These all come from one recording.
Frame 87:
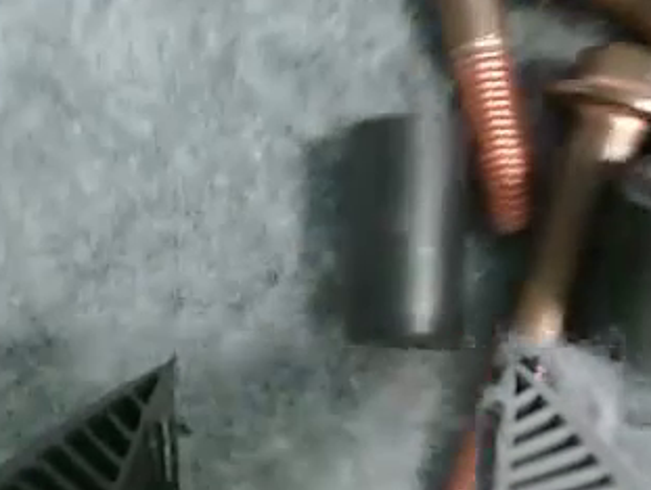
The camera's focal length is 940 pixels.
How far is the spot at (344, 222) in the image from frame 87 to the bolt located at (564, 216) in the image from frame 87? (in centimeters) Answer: Around 3.3 centimetres, point to point.
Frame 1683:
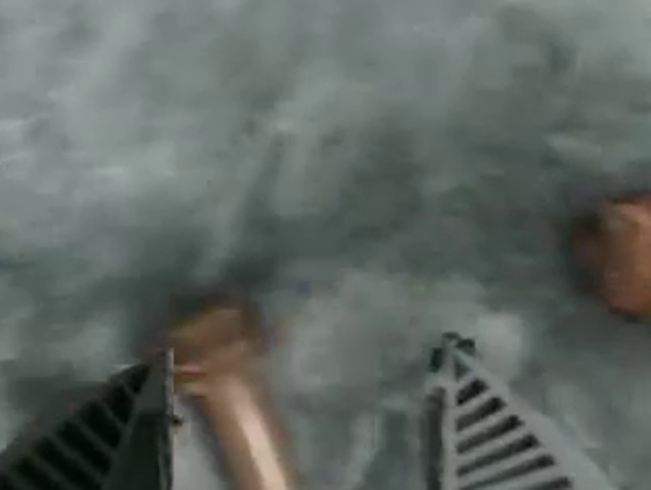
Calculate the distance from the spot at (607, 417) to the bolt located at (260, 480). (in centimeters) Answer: Best guess: 5.6 centimetres.
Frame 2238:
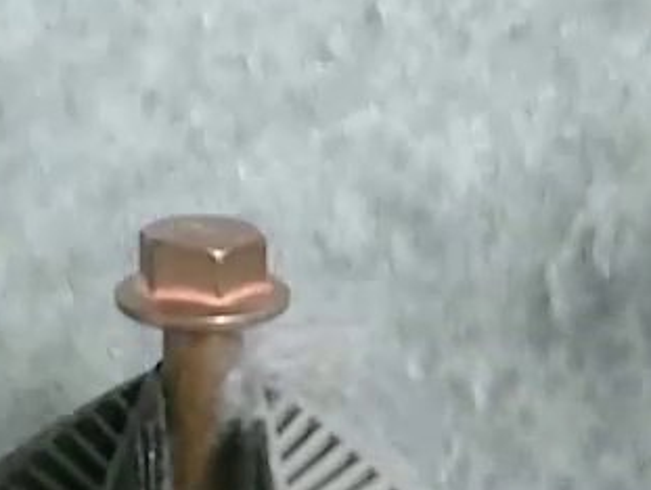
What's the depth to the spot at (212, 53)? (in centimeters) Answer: It's about 27.5 centimetres away.
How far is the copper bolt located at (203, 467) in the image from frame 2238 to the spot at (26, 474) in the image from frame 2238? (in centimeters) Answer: Roughly 2.4 centimetres.
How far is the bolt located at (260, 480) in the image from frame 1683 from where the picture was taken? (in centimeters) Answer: Approximately 14.7 centimetres.
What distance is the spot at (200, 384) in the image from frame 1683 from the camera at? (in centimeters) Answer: I'd estimate 14.4 centimetres.
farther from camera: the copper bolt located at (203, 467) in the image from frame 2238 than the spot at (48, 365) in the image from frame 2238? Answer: no
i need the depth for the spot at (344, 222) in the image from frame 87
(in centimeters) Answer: About 15.1 centimetres from the camera.
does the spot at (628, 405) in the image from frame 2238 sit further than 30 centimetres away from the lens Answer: no
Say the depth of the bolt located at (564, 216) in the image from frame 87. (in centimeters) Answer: About 14.1 centimetres.
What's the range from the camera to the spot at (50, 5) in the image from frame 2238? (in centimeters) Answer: 30.1 centimetres from the camera.
